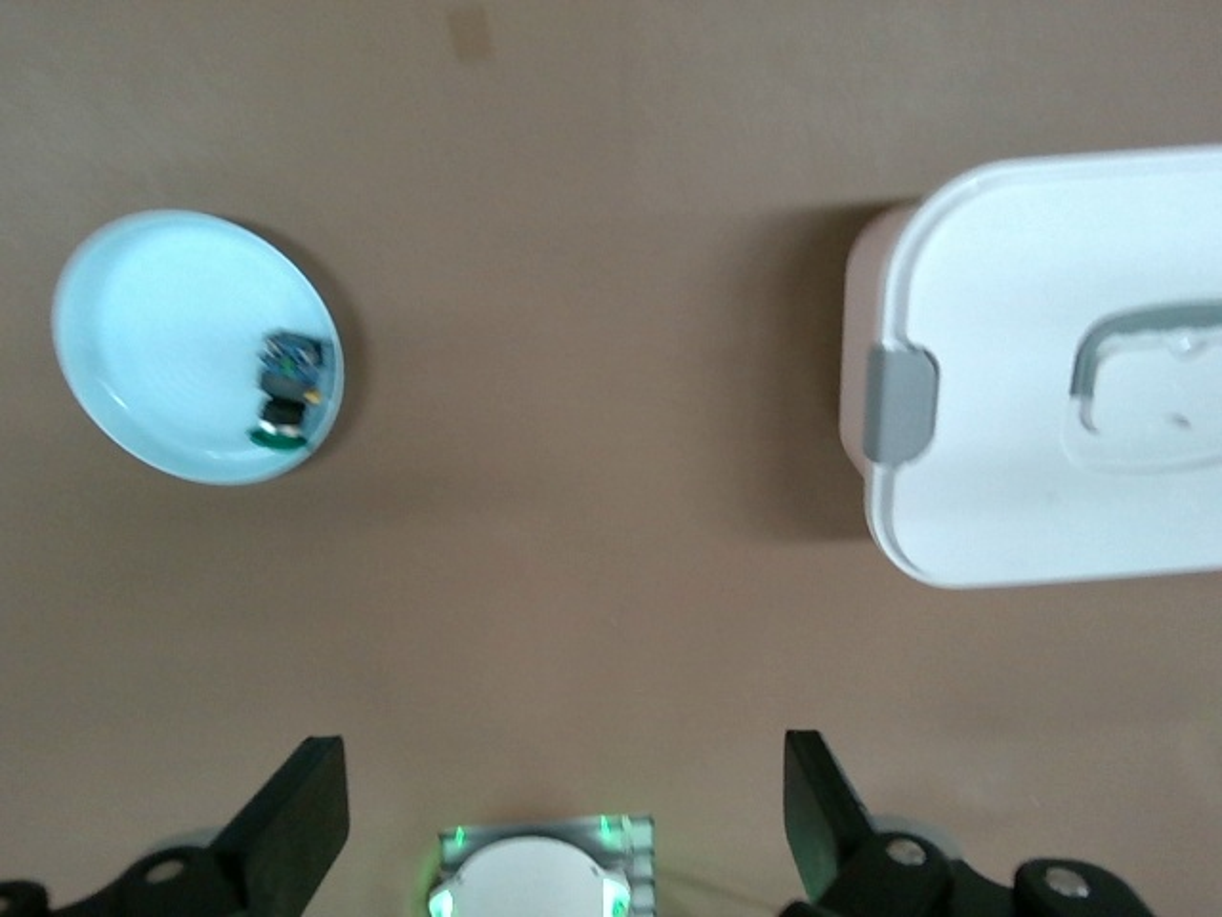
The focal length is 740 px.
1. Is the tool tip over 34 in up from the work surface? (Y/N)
N.
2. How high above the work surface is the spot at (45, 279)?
0.0 in.
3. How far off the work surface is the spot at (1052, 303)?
6.1 in.
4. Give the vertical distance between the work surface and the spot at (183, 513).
0.0 in.
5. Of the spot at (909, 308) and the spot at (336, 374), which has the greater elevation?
The spot at (909, 308).
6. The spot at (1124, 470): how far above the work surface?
6.1 in.
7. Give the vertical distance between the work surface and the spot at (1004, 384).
6.1 in.
